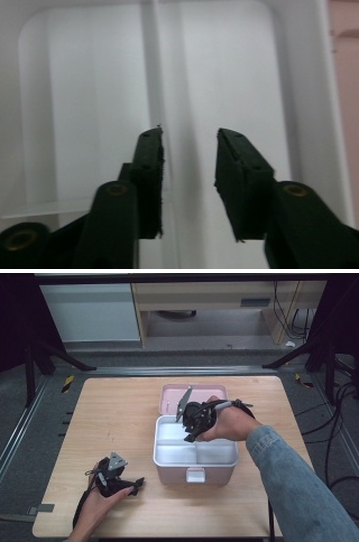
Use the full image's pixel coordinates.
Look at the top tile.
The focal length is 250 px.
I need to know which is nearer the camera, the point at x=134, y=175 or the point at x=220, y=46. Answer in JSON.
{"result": "point at x=134, y=175"}
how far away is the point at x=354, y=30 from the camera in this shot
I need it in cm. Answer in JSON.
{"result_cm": 16.7}
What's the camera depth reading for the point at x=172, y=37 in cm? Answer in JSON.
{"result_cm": 14.3}
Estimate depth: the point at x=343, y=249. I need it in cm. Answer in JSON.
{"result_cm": 5.3}
